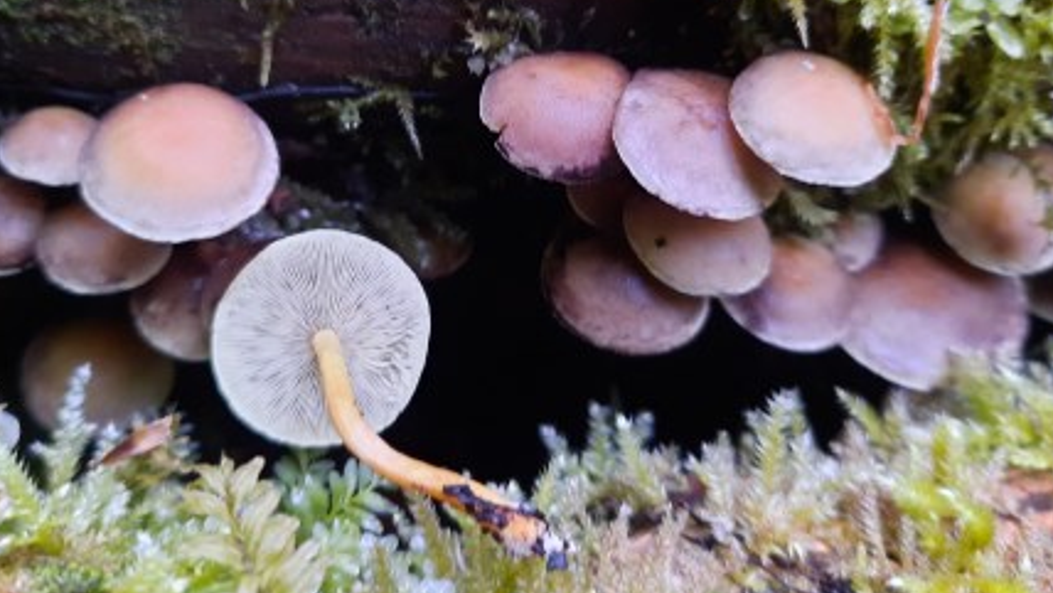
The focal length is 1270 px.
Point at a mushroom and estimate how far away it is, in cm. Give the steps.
Location: (345, 367)
Endpoints: (249, 264), (549, 564)
Size in the image = sqrt((549 - 249)**2 + (564 - 264)**2) = 424 px
Physical size ~ 8.5 cm
Depth = focal length * physical size / size in the image = 1270 * 8.5 / 424 = 25.5 cm
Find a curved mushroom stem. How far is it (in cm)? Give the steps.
Location: (429, 476)
Endpoints: (313, 345), (559, 567)
Size in the image = sqrt((559 - 313)**2 + (567 - 345)**2) = 331 px
Physical size ~ 5.8 cm
Depth = focal length * physical size / size in the image = 1270 * 5.8 / 331 = 22.3 cm
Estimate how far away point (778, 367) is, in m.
0.330
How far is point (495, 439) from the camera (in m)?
0.342
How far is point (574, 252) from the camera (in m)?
0.289
